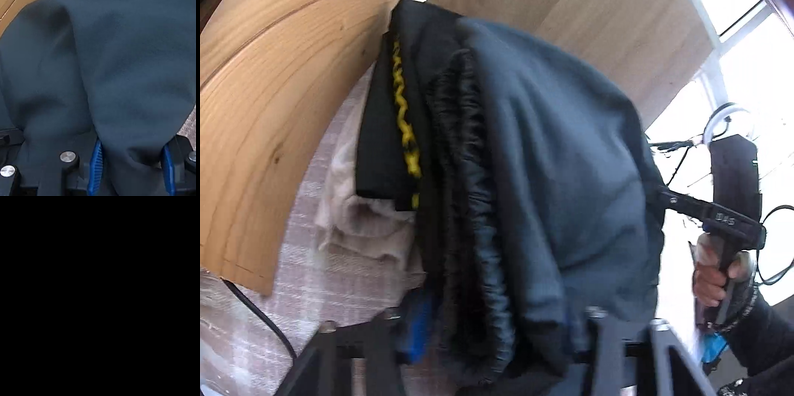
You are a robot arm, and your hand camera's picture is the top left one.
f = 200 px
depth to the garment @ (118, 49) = 10.7 cm
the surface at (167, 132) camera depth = 9.4 cm
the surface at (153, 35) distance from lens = 10.3 cm
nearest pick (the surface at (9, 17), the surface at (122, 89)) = the surface at (122, 89)
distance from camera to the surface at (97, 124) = 10.4 cm
